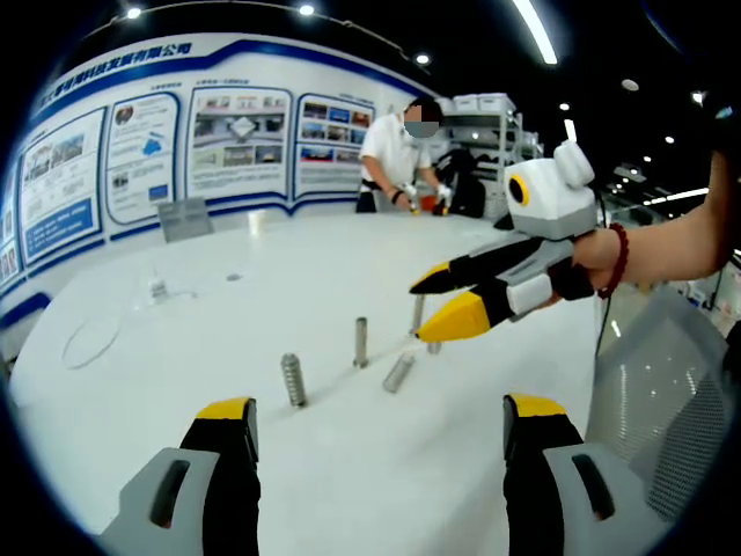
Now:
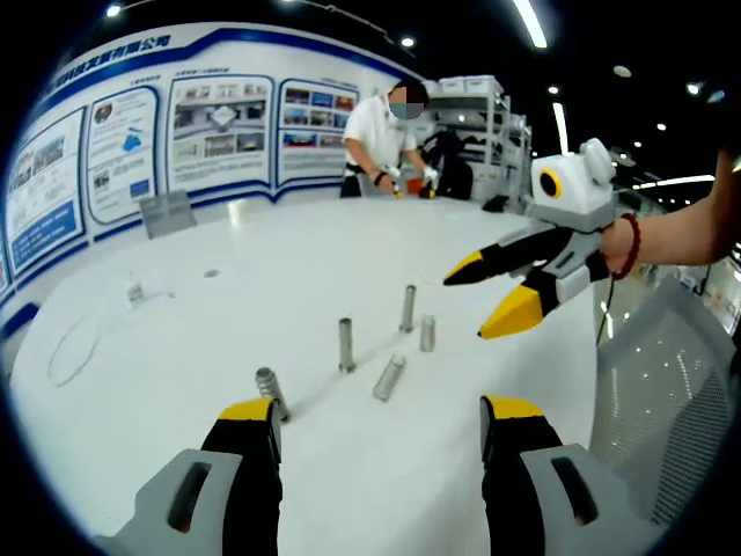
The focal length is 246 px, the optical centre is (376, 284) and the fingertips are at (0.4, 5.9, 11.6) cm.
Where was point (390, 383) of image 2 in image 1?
[399, 378]
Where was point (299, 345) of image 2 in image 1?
[316, 342]
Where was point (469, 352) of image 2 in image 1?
[472, 355]
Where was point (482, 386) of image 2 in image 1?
[483, 385]
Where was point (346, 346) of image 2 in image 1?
[361, 343]
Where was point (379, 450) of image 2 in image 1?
[387, 435]
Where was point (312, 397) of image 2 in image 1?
[327, 388]
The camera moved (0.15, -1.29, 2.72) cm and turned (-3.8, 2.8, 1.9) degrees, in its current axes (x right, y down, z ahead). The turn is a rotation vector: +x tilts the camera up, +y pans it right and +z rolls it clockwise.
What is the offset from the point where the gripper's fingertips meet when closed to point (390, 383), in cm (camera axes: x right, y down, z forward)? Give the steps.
In image 1: (399, 378)
Lens distortion: small
Without the rotation = (399, 378) rotated by (3.8, -2.8, -1.9) degrees = (389, 359)
Parallax in y = 359 − 383 = -24 px
Pixels from centre = 359 − 284 = 75 px
Depth = (focal length × move down − pixels from centre × move ahead) ÷ parallax = (246 × (-1.29) − 75 × 2.72) ÷ (-24) = (-317.34 − 204) ÷ (-24) = -521.34 ÷ (-24) = 21.7 cm
Right of the camera ≈ 1.3 cm
Down from the camera ≈ 9.3 cm
Offset = (right, down, depth) − fingertips = (1.3, 9.3, 21.7) − (0.4, 5.9, 11.6) = (0.9, 3.4, 10.1) cm
Between the fingers? no
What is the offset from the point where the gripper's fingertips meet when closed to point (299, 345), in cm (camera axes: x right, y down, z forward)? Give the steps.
In image 1: (316, 342)
Lens distortion: small
Without the rotation = (316, 342) rotated by (3.8, -2.8, -1.9) degrees = (306, 328)
Parallax in y = 328 − 345 = -17 px
Pixels from centre = 328 − 284 = 44 px
Depth = (focal length × move down − pixels from centre × move ahead) ÷ parallax = (246 × (-1.29) − 44 × 2.72) ÷ (-17) = (-317.34 − 119.68) ÷ (-17) = -437.02 ÷ (-17) = 25.7 cm
Right of the camera ≈ -8.6 cm
Down from the camera ≈ 6.8 cm
Offset = (right, down, depth) − fingertips = (-8.6, 6.8, 25.7) − (0.4, 5.9, 11.6) = (-9.0, 0.9, 14.1) cm
Between the fingers? no
